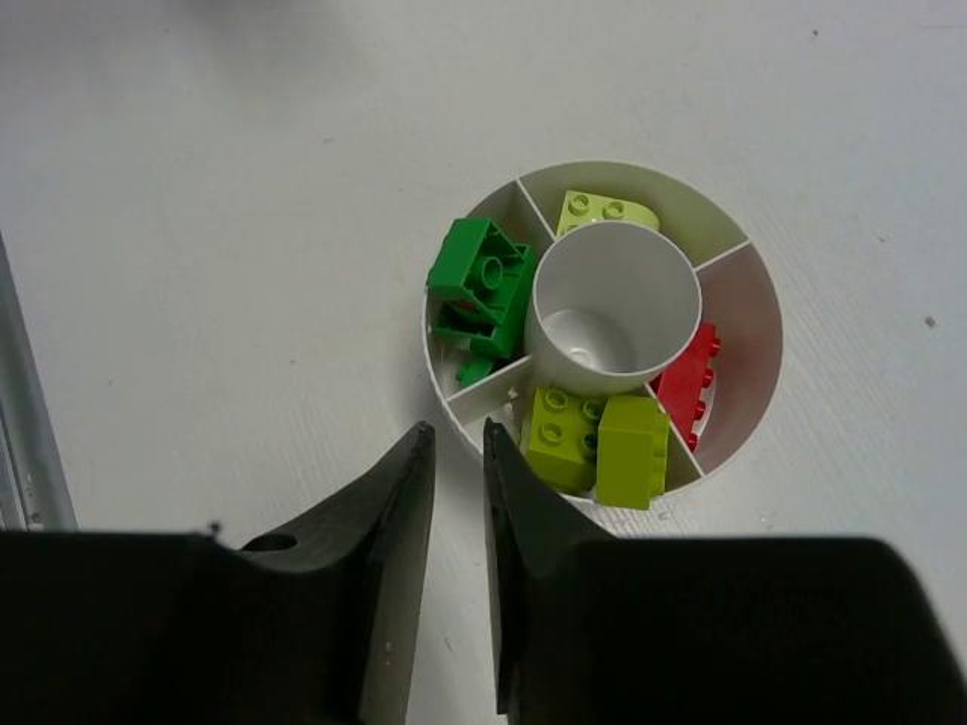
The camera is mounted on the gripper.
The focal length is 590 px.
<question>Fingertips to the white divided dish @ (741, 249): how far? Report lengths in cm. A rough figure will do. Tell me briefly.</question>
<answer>17 cm from the fingertips.</answer>
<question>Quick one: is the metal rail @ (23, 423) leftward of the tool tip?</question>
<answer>Yep</answer>
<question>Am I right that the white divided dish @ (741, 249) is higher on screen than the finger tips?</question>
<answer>Yep.</answer>
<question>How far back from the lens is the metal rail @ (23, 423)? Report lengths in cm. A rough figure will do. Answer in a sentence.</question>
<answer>It's about 33 cm away.</answer>
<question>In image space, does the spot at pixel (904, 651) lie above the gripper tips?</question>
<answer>Nope.</answer>
